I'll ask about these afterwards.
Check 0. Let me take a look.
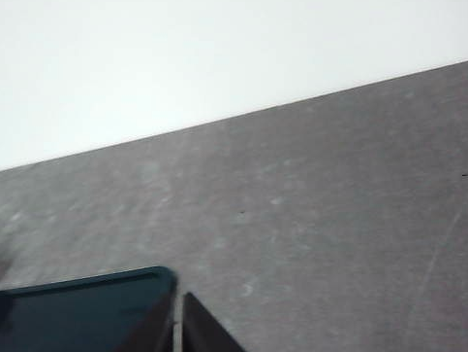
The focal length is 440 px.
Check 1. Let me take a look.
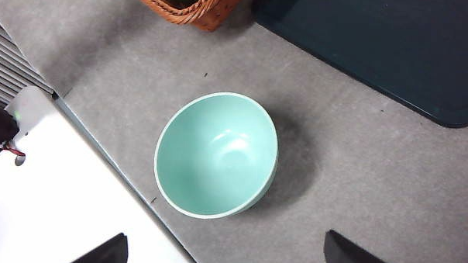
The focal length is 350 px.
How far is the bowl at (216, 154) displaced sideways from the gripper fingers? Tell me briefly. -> Roughly 1.1 cm left for the bowl at (216, 154).
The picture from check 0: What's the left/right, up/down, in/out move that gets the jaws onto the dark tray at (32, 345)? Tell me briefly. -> Move the gripper 13.9 cm left, 21.1 cm down and 24.4 cm forward.
